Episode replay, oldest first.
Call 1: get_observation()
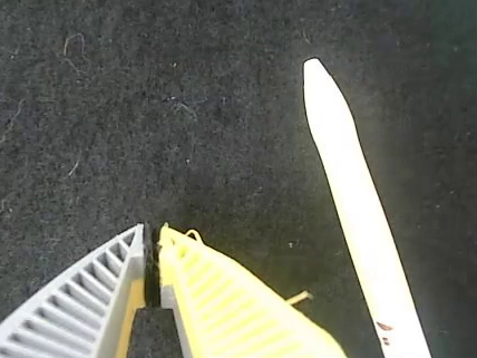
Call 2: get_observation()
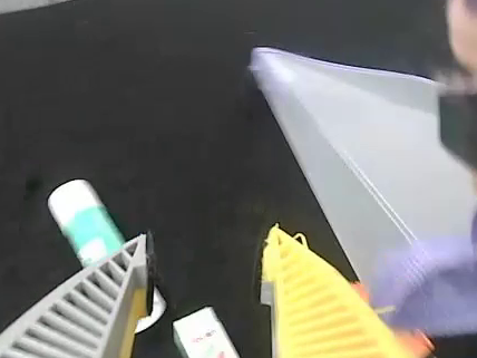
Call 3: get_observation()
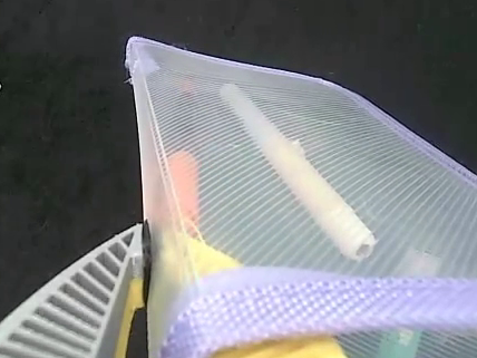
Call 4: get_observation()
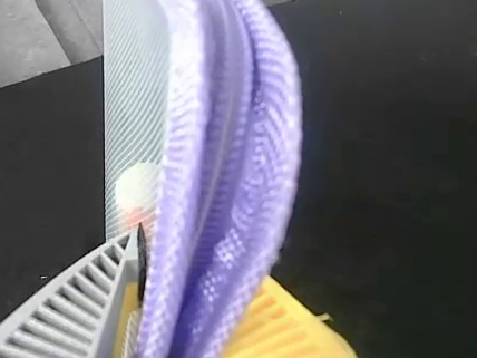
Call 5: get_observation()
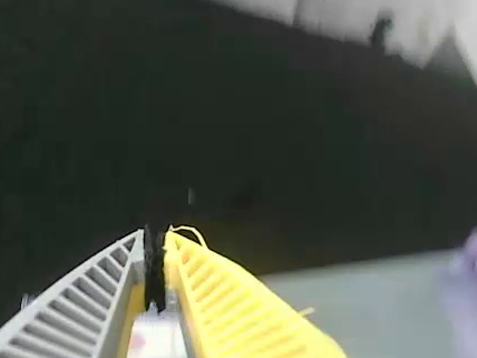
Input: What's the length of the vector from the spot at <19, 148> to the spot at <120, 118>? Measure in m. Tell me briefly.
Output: About 0.065 m, straight-line.
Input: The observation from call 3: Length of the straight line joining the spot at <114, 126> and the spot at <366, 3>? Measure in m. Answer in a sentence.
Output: The distance is about 0.160 m.
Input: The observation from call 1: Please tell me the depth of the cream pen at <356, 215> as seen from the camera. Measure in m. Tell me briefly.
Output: Roughly 0.155 m from the viewpoint.
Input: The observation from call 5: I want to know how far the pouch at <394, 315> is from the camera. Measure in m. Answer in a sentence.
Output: It's roughly 0.280 m from the lens.
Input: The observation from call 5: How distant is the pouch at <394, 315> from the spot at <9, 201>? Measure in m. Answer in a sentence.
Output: It's about 0.209 m.
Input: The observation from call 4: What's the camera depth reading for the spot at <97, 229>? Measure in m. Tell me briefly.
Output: Roughly 0.332 m from the viewpoint.
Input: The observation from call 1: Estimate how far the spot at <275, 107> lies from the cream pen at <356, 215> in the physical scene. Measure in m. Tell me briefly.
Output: 0.046 m
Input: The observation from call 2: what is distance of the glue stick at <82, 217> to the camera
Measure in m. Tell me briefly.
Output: 0.232 m.
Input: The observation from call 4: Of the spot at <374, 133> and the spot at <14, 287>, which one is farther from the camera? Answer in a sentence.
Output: The spot at <374, 133> is further.
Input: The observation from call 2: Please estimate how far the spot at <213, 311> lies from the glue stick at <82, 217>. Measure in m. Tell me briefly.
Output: About 0.073 m.
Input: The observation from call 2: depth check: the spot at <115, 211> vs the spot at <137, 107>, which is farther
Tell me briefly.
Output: The spot at <137, 107>.
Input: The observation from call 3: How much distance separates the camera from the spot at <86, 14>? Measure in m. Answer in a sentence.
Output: The camera is 0.263 m from the spot at <86, 14>.
